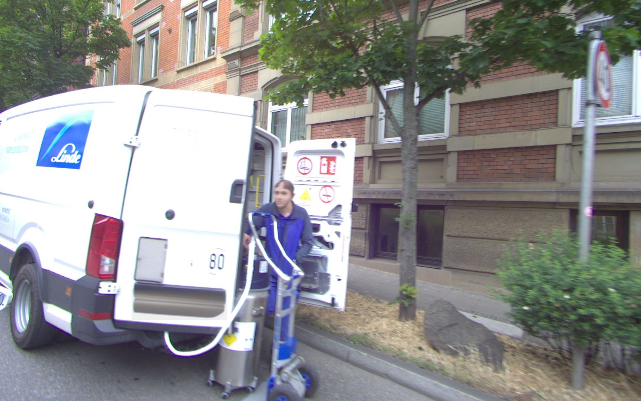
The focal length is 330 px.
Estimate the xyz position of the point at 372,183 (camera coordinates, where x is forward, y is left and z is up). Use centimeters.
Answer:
(777, -119, 58)

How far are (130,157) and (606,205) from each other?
660cm

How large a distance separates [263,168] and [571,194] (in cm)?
499

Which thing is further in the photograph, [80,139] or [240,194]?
[80,139]

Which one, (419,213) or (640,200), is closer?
(419,213)

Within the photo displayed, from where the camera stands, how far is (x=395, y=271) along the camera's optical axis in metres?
7.15

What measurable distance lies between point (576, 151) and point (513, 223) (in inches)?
60.3

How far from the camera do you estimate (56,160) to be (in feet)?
9.65

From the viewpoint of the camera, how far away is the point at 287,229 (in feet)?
10.2

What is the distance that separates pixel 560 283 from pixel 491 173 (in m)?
3.90

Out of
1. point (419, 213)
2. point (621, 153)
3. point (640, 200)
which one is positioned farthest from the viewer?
point (621, 153)

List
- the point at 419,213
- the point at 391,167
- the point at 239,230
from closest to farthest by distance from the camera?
the point at 239,230 → the point at 419,213 → the point at 391,167

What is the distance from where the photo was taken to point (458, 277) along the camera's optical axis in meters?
6.41

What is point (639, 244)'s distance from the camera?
5035 millimetres

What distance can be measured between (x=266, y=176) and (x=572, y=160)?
17.2 ft

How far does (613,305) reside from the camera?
257 centimetres

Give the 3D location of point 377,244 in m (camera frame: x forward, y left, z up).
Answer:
(7.85, -1.33, -0.80)

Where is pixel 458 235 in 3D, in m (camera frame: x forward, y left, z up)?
(6.49, -2.69, -0.48)

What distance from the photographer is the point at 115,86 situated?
262cm

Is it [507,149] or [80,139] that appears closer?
[80,139]

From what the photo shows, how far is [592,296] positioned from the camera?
262 cm

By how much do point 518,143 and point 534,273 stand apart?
384 centimetres

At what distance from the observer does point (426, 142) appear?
23.0 feet
